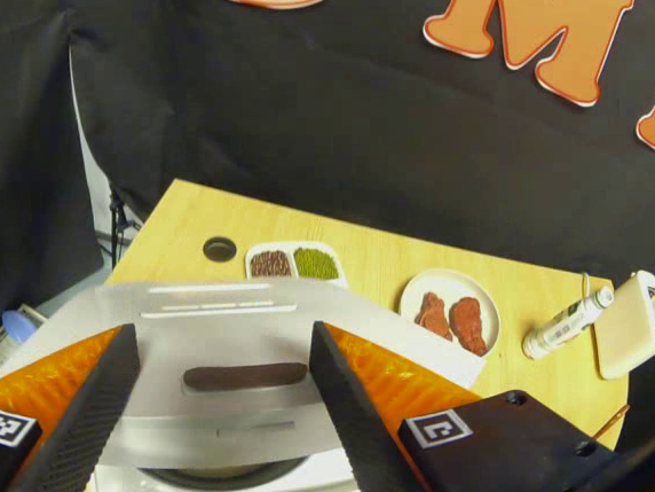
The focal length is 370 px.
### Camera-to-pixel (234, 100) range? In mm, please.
630 mm

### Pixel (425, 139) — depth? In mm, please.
633 mm

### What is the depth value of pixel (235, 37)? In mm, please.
521 mm

